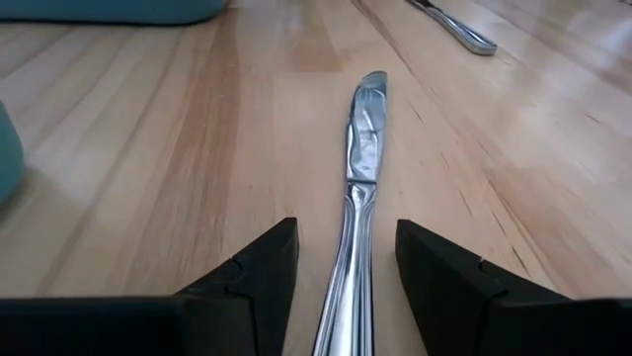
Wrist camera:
find the forward offset of the table knife located at (360, 169) from the fingertips along the tool axis
(Unit: inches) Leave out the unit.
Answer:
1.1
How much left-right adjustment before the fingers are lined up with the table knife located at (360, 169), in inches?
Answer:
0.3 to the right
